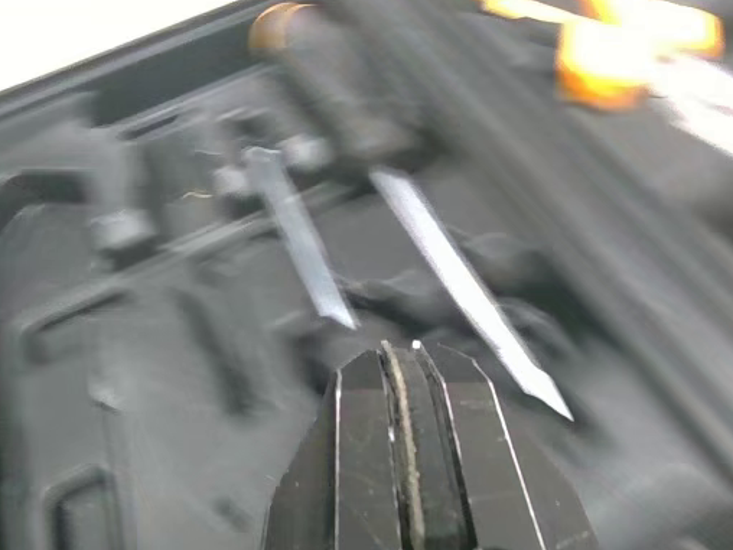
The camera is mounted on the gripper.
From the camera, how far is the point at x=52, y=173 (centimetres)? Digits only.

17.3

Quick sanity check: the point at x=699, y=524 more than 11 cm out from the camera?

No

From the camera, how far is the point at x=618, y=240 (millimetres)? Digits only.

115

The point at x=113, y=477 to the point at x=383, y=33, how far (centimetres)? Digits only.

14.1

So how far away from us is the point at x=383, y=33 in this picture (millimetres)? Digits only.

175

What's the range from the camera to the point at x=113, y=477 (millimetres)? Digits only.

119

